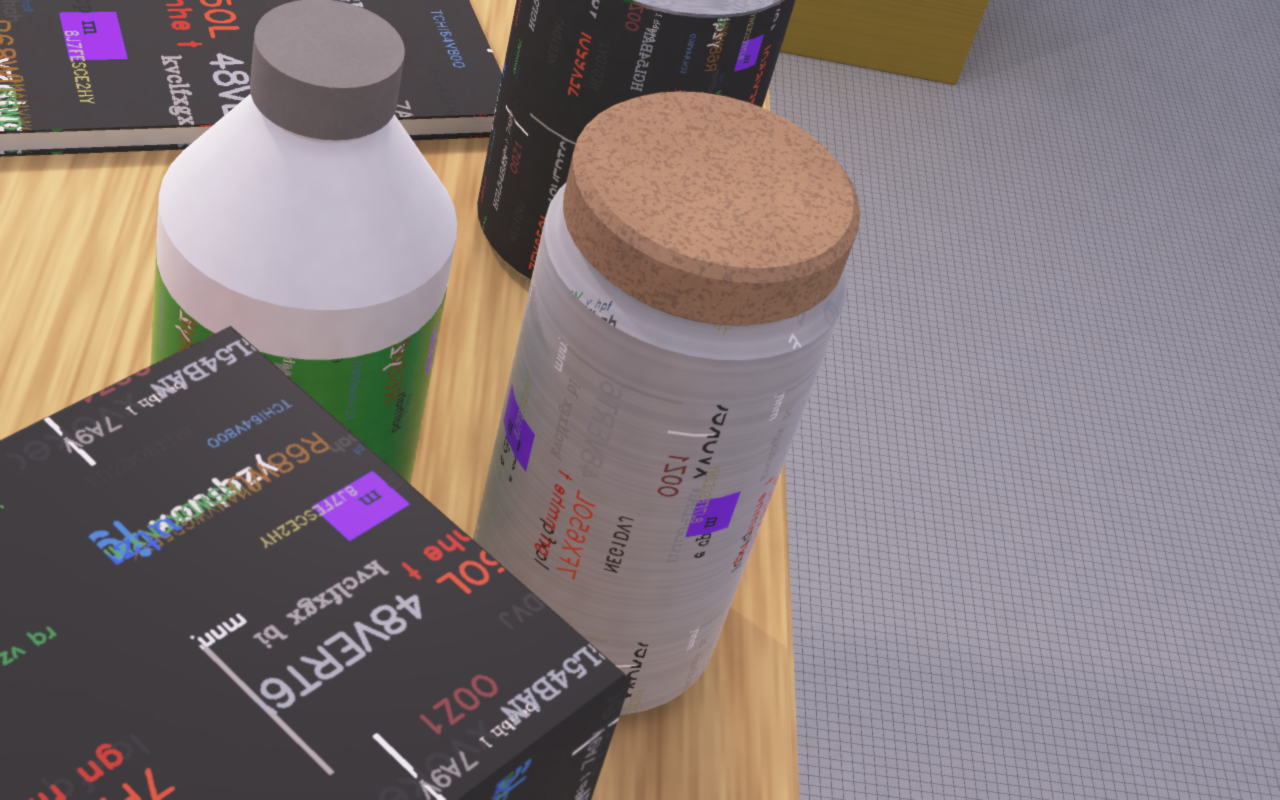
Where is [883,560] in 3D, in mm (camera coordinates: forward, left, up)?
(1823, -226, -149)

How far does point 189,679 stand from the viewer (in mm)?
218

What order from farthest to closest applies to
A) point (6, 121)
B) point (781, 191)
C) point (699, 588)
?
1. point (6, 121)
2. point (699, 588)
3. point (781, 191)

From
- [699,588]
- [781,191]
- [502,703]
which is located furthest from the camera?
[699,588]

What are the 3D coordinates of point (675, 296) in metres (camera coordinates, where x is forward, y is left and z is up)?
(0.375, -0.007, 0.020)

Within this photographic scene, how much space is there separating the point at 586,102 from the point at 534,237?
0.052 meters

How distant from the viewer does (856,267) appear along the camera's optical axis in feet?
6.970

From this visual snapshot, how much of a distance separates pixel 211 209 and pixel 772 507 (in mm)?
190

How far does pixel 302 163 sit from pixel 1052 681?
4.802 feet

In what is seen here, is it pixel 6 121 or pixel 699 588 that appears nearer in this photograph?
pixel 699 588

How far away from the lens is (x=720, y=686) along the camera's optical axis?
0.483m

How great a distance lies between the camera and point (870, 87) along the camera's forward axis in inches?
93.64

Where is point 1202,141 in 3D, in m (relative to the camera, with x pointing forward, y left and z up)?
(2.447, -0.701, 0.322)

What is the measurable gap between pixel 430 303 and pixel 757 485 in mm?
81

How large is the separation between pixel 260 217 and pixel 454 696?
0.646 ft

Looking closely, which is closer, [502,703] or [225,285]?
[502,703]

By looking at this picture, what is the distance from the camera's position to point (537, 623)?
234mm

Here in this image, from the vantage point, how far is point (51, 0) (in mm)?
607

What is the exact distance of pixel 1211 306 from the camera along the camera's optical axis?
2208 mm

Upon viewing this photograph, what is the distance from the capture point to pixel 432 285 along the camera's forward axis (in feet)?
1.377

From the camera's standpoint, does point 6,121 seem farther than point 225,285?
Yes

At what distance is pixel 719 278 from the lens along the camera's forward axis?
0.370 m

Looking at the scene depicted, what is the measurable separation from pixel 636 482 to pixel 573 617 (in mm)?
47
